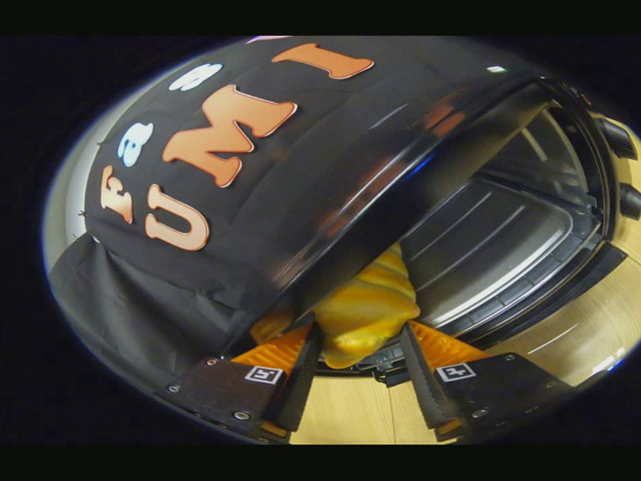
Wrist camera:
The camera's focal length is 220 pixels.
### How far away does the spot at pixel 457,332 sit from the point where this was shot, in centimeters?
12.5 centimeters

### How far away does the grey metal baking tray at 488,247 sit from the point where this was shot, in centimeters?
12.6 centimeters

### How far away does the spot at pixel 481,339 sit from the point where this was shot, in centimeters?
12.2 centimeters

